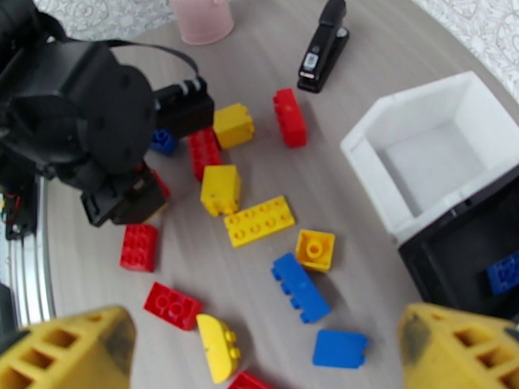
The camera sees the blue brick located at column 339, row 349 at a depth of 9 in.
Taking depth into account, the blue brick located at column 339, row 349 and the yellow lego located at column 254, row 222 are 6 in apart.
